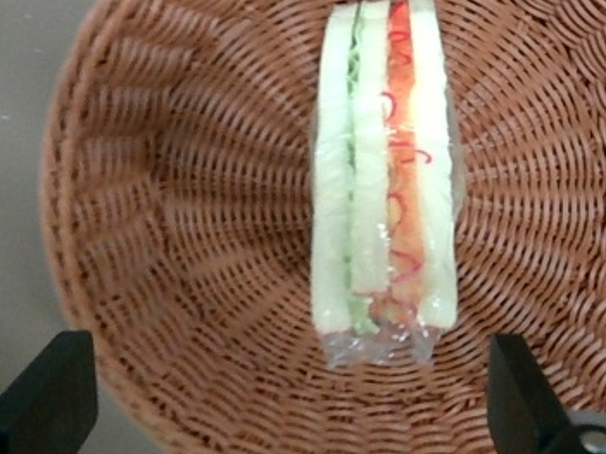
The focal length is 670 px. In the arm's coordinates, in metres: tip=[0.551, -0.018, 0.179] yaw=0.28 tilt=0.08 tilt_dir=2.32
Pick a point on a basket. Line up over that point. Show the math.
Basket: at (189, 138)
Going straight down, the gripper lands at: (313, 278)
Gap right in the picture: about -0.069 m
Gap up in the picture: about 0.033 m
Picture right, in the arm's axes = (cos(yaw), sin(yaw)) = (cos(0.28), sin(0.28)) = (0.961, 0.276)
Picture up, in the arm's axes = (-sin(yaw), cos(yaw)) = (-0.276, 0.961)
Move = gap right * picture right + gap up * picture up = -0.069 * (0.961, 0.276) + 0.033 * (-0.276, 0.961) = (-0.075, 0.013) m
Target = tip + move = (0.551, -0.018) + (-0.075, 0.013) = (0.476, -0.005) m
Length of the move = sqrt((-0.075)^2 + 0.013^2) = 0.076 m
Lined up before moving (within 0.02 m)? 0.076 >= 0.02, so no
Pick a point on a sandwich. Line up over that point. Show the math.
Sandwich: at (384, 182)
Going straight down, the gripper lands at: (313, 278)
Gap right in the picture: about 0.024 m
Gap up in the picture: about 0.028 m
Picture right, in the arm's axes = (cos(yaw), sin(yaw)) = (cos(0.28), sin(0.28)) = (0.961, 0.276)
Picture up, in the arm's axes = (-sin(yaw), cos(yaw)) = (-0.276, 0.961)
Move = gap right * picture right + gap up * picture up = 0.024 * (0.961, 0.276) + 0.028 * (-0.276, 0.961) = (0.015, 0.034) m
Target = tip + move = (0.551, -0.018) + (0.015, 0.034) = (0.566, 0.016) m
Length of the move = sqrt(0.015^2 + 0.034^2) = 0.037 m
Lined up before moving (within 0.02 m)? 0.037 >= 0.02, so no
